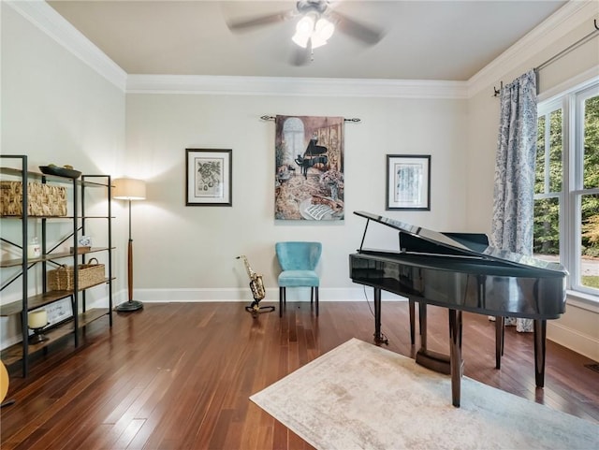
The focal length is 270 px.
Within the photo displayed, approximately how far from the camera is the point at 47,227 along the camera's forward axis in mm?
2564

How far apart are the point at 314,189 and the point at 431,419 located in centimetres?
280

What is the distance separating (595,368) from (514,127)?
90.7 inches

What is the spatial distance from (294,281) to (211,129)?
2.39 meters

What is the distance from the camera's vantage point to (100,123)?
3271 mm

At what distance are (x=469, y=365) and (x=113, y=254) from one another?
418cm

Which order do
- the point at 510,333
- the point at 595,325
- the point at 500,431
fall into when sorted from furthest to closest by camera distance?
the point at 510,333
the point at 595,325
the point at 500,431

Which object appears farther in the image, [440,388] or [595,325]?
[595,325]

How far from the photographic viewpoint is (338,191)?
3.76 meters

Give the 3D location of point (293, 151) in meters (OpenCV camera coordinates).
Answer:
(-0.09, -1.03, 3.72)

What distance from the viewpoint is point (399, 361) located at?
218cm

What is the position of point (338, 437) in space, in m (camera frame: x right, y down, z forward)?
(0.21, 1.14, 1.43)

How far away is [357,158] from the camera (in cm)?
381

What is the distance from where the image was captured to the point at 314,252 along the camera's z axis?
11.8 ft

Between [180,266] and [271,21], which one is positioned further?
[180,266]

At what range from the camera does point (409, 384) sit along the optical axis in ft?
6.14

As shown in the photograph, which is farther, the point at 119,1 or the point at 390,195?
the point at 390,195

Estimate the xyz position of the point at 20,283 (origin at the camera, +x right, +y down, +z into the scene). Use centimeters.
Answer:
(-241, 50, 230)

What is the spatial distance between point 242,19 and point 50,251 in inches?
114

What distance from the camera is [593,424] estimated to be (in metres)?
1.53

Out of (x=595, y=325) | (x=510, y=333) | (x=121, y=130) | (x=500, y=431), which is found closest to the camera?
(x=500, y=431)

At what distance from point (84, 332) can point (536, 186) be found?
506 cm

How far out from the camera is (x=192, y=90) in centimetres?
370
